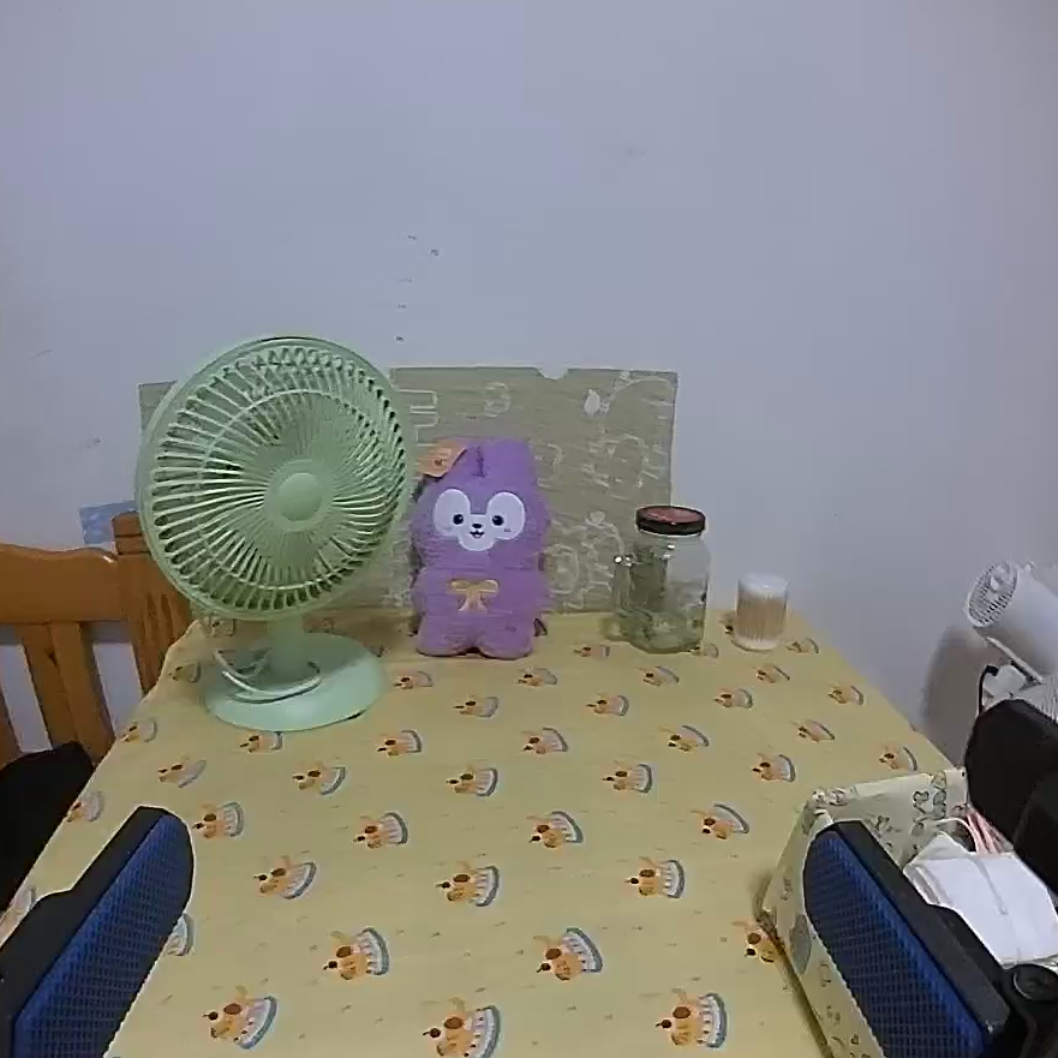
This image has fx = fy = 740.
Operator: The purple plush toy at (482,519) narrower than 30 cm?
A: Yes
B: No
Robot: A
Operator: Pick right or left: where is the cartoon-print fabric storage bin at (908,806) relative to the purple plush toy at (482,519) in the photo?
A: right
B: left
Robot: A
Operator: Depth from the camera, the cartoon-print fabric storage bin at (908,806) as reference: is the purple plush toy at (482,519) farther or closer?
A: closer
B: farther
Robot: B
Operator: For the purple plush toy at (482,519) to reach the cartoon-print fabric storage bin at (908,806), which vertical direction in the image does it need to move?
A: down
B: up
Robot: A
